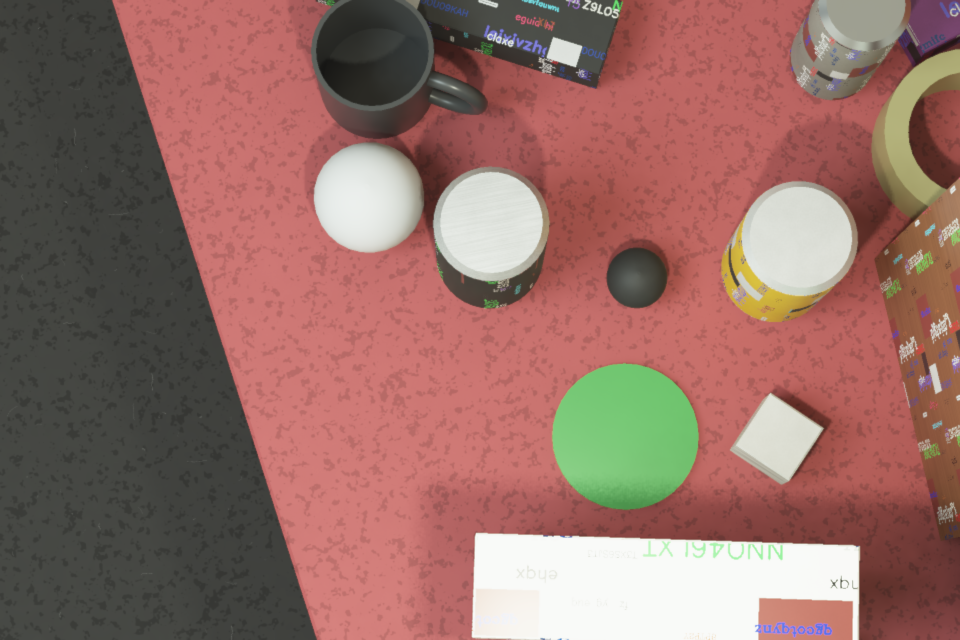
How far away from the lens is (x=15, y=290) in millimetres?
2172

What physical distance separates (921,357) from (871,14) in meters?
0.203

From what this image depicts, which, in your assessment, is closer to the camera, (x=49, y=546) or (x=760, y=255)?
(x=760, y=255)

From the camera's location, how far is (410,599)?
1.454 meters

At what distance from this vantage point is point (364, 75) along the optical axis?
1493 millimetres

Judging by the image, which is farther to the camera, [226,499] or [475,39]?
[226,499]

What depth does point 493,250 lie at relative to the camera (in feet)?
4.461

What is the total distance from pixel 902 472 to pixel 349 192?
14.87 inches

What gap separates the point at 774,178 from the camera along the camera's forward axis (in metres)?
1.490

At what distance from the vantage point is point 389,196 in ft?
4.668

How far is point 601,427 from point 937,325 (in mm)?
227

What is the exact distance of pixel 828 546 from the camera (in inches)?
46.19

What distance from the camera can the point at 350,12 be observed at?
4.748 ft

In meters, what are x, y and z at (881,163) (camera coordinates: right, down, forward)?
(0.245, -0.096, 1.467)

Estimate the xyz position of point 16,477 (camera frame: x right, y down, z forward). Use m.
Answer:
(-0.415, 0.141, 2.150)

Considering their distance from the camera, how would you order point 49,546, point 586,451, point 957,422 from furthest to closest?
point 49,546 > point 586,451 > point 957,422

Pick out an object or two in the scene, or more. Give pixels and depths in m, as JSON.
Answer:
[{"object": "coaster", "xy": [625, 436], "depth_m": 1.464}, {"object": "mug", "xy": [383, 69], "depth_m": 1.494}]

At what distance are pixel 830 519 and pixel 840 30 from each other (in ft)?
0.991
